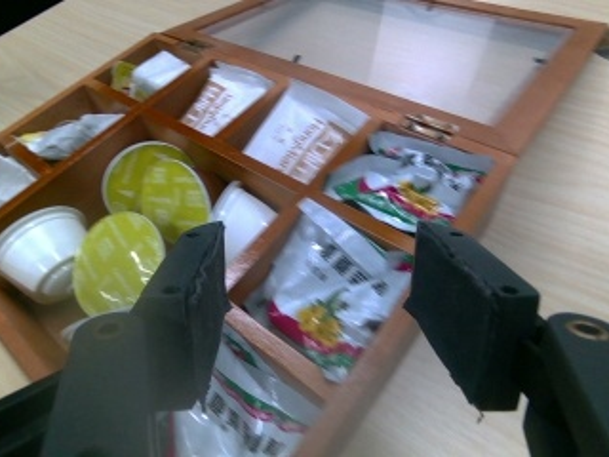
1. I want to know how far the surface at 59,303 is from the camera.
21.7 cm
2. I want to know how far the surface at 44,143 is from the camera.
23.1 cm
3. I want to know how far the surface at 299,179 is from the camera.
21.4 cm
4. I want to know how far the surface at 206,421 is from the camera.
14.5 cm
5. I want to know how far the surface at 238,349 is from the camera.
16.3 cm
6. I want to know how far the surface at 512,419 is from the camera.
17.3 cm
